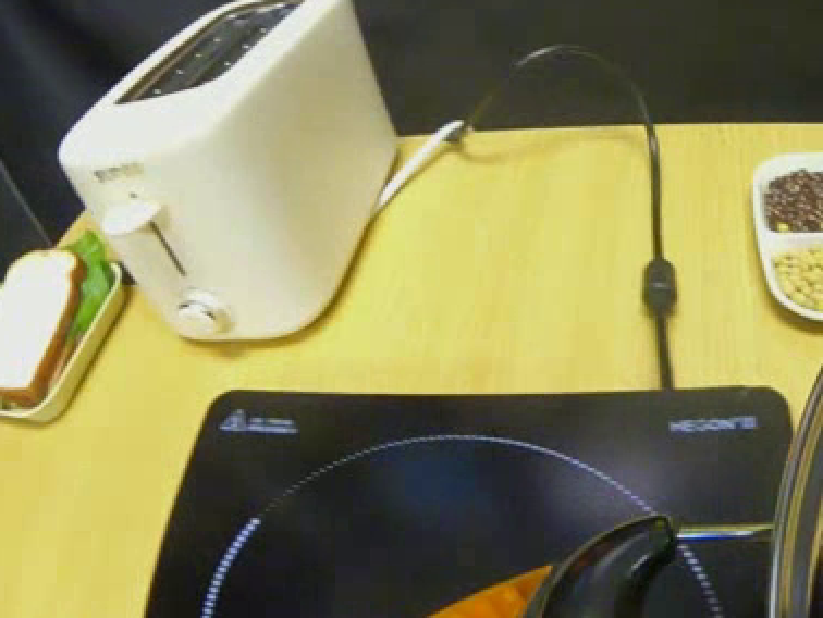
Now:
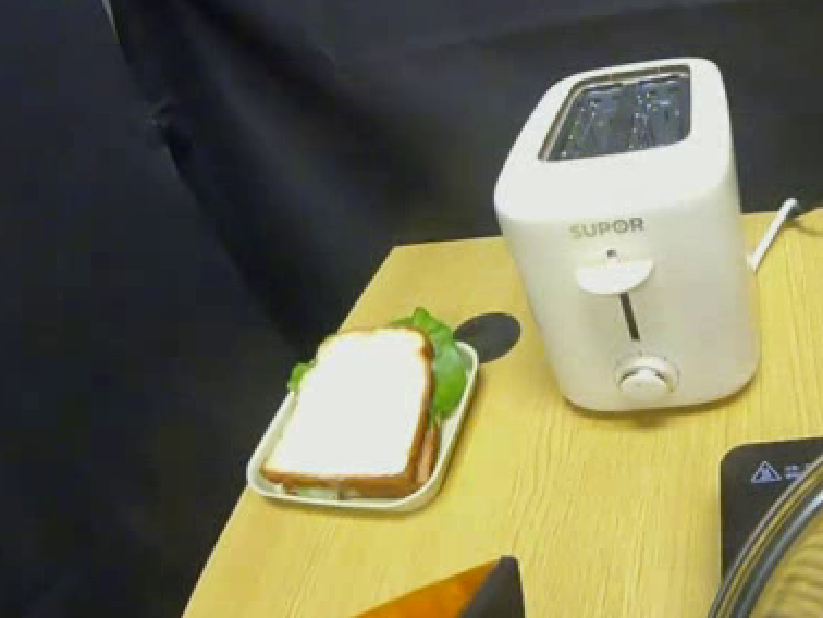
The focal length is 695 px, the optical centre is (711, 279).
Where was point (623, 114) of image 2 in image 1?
[231, 46]
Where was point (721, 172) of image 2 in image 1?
[241, 111]
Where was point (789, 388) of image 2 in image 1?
[361, 328]
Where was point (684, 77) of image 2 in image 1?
[300, 4]
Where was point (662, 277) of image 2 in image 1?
[183, 218]
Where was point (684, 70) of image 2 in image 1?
out of view
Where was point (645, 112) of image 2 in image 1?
[238, 45]
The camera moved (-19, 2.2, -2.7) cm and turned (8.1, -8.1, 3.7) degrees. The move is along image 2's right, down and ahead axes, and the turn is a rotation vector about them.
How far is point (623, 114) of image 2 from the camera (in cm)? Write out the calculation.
Match in image 1: (231, 46)
Lens distortion: too large to triangulate
Depth by eye ≈ 38.7 cm
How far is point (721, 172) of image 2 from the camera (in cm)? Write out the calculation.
Match in image 1: (241, 111)
Lens distortion: too large to triangulate
Depth by eye ≈ 31.5 cm
